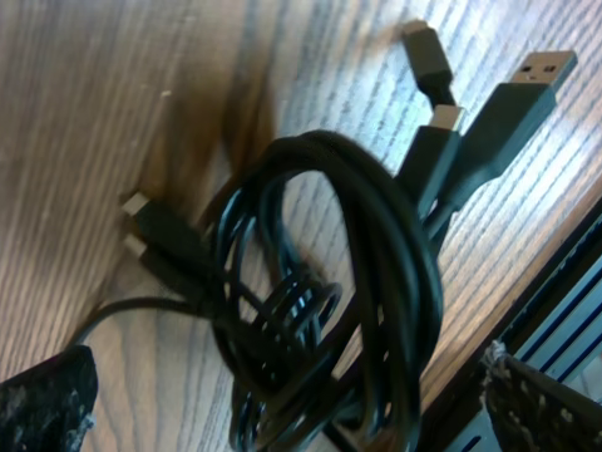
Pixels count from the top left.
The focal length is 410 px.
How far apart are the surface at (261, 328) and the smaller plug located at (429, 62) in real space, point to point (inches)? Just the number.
4.1

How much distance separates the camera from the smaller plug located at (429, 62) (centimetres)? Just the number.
12.9

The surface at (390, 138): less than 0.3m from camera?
Yes.

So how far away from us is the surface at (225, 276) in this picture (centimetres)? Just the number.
14.5

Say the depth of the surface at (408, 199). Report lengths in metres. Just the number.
0.092

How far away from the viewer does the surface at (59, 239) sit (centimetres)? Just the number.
15.5

